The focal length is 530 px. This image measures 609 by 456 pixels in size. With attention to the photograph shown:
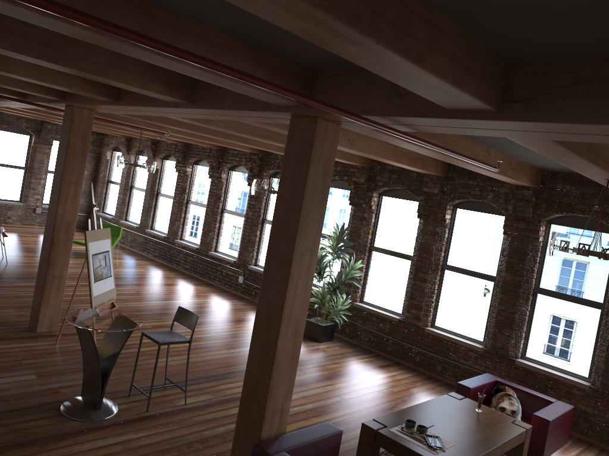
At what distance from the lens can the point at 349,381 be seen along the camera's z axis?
7.35 meters

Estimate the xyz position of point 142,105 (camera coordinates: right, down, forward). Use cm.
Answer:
(-170, -103, 551)

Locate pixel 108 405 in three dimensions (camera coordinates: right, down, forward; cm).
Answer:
(-194, 201, 523)

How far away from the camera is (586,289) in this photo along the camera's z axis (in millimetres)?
7113

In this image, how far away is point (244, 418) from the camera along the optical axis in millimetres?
4167

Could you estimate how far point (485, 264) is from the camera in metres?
8.09

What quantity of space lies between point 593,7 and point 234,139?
24.1ft

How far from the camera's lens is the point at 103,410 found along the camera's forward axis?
5.13 m

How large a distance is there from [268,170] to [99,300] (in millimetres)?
5395

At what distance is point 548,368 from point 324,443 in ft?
14.5

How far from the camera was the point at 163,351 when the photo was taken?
284 inches

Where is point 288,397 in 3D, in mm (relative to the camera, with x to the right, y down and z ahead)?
(-130, 1546, 4195)

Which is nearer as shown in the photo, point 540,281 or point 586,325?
point 586,325

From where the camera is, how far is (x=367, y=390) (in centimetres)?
713

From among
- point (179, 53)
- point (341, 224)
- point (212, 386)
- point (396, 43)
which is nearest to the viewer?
point (396, 43)

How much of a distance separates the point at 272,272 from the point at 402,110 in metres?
1.64

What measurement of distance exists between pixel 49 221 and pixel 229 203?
18.3 ft

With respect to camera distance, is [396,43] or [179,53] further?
[179,53]

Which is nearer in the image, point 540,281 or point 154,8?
point 154,8

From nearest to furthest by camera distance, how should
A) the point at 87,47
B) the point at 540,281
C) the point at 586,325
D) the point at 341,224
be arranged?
the point at 87,47 → the point at 586,325 → the point at 540,281 → the point at 341,224

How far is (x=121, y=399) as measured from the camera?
18.3 feet

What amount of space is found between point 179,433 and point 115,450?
67 centimetres

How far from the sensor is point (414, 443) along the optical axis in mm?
4496
